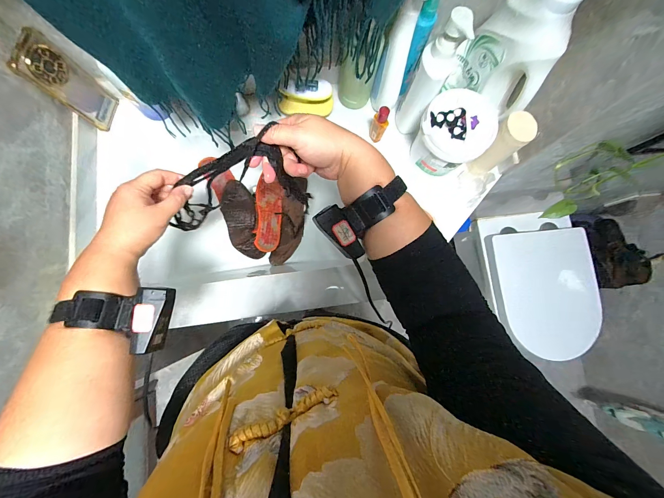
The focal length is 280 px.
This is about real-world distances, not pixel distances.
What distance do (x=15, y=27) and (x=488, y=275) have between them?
1.28 metres

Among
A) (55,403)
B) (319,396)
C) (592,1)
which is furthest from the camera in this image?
(592,1)

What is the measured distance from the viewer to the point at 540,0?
39.3 centimetres

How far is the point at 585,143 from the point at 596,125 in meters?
0.07

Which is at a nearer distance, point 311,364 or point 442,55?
point 311,364

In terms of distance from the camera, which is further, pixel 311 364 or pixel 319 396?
pixel 311 364

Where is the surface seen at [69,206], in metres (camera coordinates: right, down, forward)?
(-0.476, -0.077, 0.508)

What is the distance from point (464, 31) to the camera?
39.8 cm

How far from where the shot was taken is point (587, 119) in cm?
43.4

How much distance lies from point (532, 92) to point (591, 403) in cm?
142.1

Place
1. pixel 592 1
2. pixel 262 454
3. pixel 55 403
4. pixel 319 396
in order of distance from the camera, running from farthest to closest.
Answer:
1. pixel 592 1
2. pixel 55 403
3. pixel 319 396
4. pixel 262 454

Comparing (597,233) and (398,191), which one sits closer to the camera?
(398,191)

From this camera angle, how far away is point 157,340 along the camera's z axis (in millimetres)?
305

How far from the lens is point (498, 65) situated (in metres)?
0.47

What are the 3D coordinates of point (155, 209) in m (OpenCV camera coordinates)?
(-0.212, -0.048, 0.336)

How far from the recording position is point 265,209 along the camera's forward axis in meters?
0.71

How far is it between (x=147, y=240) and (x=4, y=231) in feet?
0.82

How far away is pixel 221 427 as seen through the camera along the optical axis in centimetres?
21.7

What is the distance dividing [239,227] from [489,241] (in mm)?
854

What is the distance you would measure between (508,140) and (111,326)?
632 millimetres

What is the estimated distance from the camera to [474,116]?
492mm

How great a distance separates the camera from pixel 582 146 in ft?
1.68

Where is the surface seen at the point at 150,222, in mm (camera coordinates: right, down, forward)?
(-214, -32, 332)
